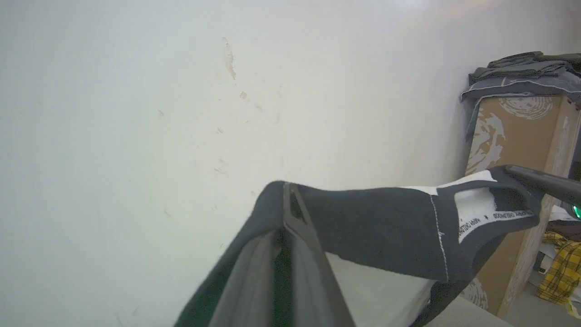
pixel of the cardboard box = (513,132)
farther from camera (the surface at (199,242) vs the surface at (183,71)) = the surface at (199,242)
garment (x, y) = (372,227)
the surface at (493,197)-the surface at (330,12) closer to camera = the surface at (493,197)
